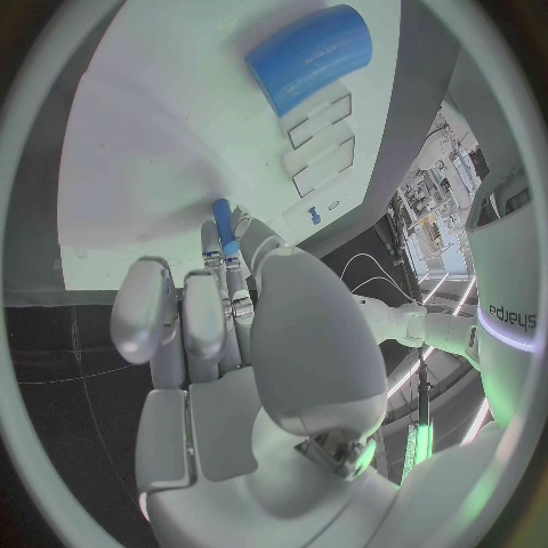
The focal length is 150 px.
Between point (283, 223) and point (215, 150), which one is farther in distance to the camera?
point (283, 223)

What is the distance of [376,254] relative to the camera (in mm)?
660

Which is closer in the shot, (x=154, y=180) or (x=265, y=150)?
(x=154, y=180)

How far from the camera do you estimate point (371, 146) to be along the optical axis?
14.9 cm

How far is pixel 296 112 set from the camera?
0.297 ft

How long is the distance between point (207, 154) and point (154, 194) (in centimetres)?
4.9

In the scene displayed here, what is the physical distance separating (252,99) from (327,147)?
0.243 ft

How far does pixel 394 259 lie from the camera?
24.64 inches

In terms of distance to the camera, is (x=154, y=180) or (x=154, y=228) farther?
(x=154, y=228)

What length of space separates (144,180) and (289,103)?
0.347 ft

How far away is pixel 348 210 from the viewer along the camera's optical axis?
31.8 centimetres

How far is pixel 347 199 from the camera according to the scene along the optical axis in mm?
261

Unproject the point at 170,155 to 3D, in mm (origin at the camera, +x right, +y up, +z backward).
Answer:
(-67, 65, -82)

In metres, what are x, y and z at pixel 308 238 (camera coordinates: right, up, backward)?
(0.097, 0.069, -0.366)

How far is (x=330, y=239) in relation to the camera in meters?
0.479

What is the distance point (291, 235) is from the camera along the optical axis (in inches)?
11.66

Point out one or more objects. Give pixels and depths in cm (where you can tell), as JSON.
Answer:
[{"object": "board", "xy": [172, 137], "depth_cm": 7.3}, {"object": "peg", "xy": [225, 224], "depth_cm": 12.4}, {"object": "blue cylinder", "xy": [311, 58]}]

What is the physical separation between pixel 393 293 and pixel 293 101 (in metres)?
0.835
